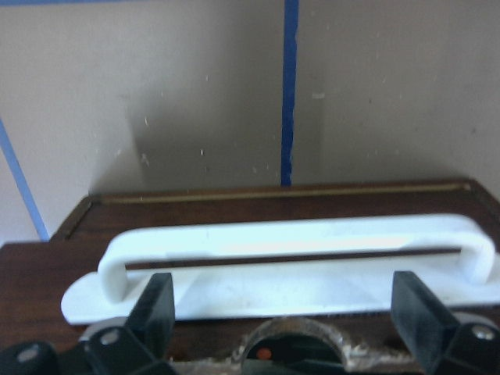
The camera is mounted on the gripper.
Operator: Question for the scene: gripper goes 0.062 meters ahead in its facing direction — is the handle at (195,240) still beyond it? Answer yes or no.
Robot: no
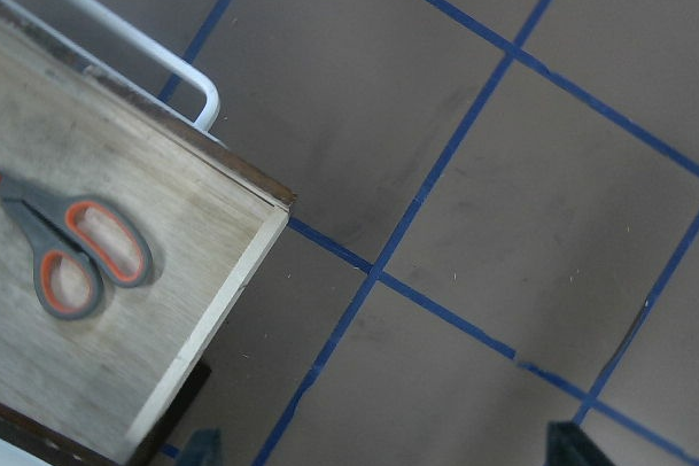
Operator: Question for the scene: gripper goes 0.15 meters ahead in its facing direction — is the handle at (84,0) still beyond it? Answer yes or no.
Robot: yes
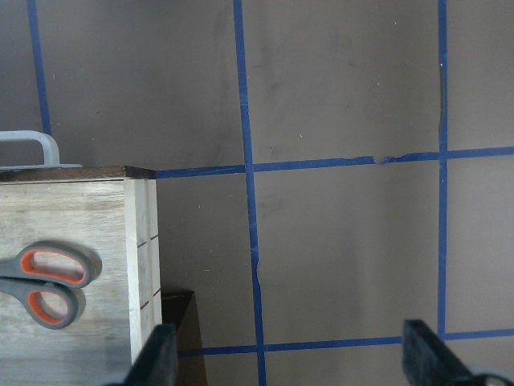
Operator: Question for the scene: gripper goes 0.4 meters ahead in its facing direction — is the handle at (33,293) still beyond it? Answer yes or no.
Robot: no
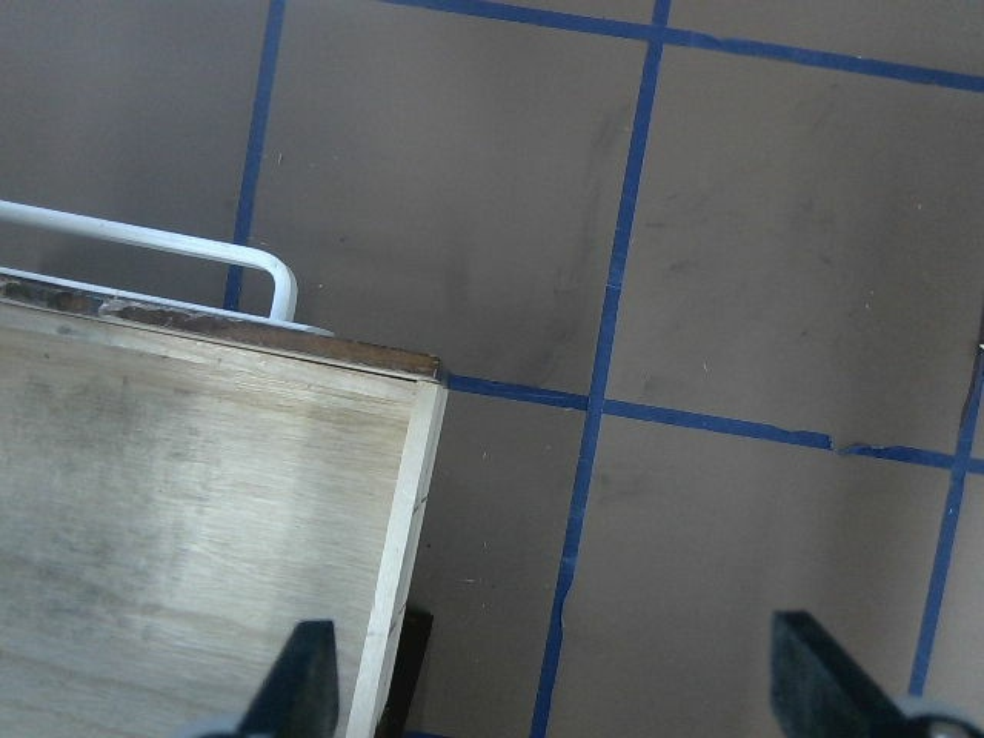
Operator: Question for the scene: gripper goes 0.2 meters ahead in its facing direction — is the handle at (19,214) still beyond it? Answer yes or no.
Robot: no
